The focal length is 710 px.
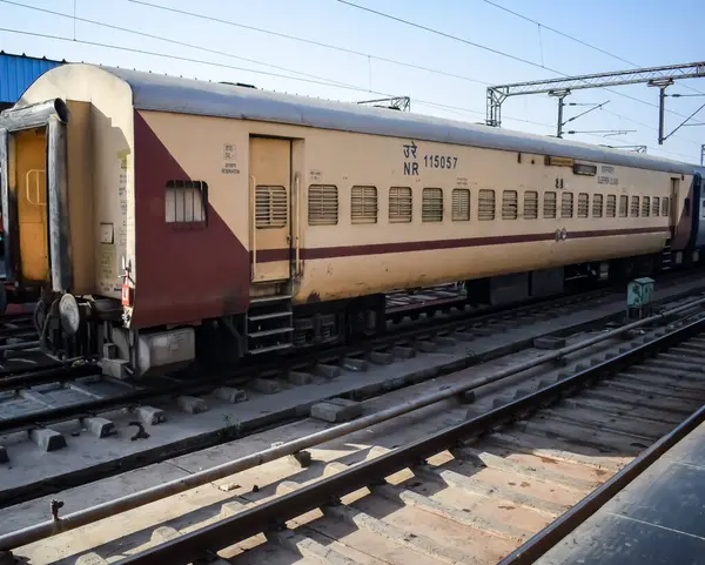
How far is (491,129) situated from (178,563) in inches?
415

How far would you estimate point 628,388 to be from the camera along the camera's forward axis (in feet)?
29.6

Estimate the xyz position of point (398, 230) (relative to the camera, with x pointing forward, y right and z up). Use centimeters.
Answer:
(1089, 71, 79)

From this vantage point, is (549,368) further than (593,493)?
Yes

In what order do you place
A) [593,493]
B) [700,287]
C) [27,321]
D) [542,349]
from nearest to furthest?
[593,493]
[542,349]
[27,321]
[700,287]

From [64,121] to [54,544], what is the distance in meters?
4.60

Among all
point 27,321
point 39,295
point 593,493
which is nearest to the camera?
point 593,493

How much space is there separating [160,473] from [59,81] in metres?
5.00

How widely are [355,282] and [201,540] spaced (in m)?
6.17

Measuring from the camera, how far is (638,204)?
19000 mm

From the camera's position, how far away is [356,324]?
11469 mm

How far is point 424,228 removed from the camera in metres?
11.4

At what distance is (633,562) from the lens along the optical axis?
12.3 ft

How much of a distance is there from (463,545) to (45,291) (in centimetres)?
622

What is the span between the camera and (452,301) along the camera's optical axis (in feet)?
51.1

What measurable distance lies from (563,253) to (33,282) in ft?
36.1

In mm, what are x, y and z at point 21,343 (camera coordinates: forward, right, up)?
(11258, -5209, -962)

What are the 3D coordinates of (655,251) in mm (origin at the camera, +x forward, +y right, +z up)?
(20938, 8861, 895)

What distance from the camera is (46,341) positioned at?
28.7 feet

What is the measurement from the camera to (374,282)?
35.1 feet

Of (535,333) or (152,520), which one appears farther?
(535,333)

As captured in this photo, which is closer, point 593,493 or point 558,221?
point 593,493

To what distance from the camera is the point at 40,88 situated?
29.0 feet
